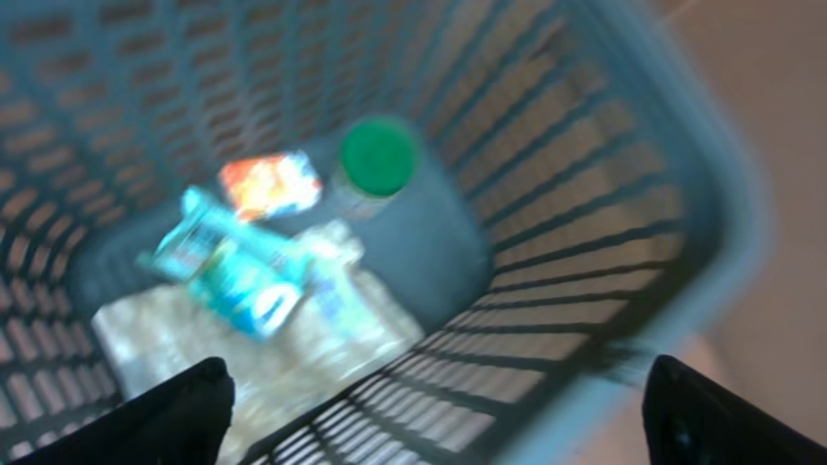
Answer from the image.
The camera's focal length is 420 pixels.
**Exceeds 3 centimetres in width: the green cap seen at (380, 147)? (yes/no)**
Yes.

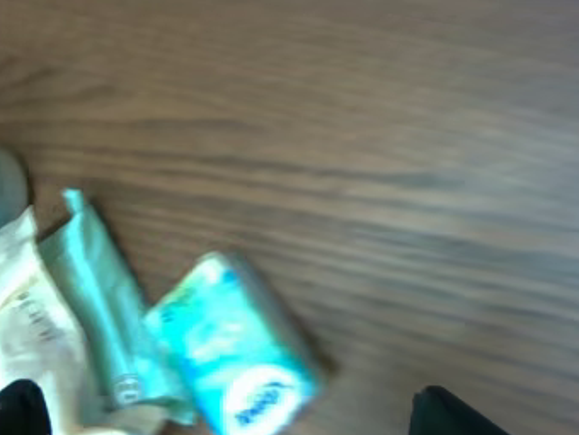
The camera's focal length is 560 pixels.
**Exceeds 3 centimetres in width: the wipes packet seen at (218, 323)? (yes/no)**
Yes.

